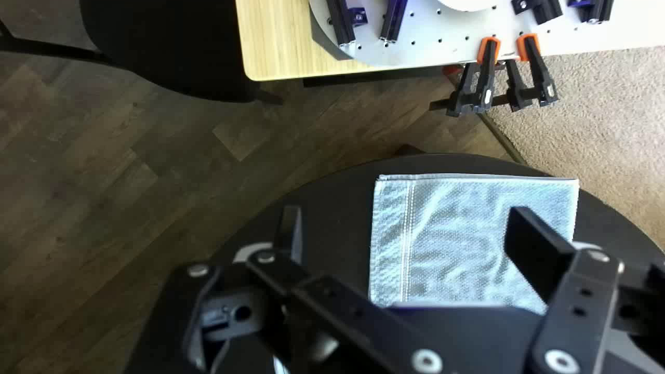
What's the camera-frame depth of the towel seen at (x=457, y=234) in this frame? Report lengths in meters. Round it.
0.6 meters.
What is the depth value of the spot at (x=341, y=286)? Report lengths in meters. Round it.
Depth: 0.1 meters.
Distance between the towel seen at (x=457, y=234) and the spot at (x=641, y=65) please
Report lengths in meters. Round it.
I'd say 1.0 meters.
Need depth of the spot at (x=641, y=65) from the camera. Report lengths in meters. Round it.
1.1 meters from the camera.
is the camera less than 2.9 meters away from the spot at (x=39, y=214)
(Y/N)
Y
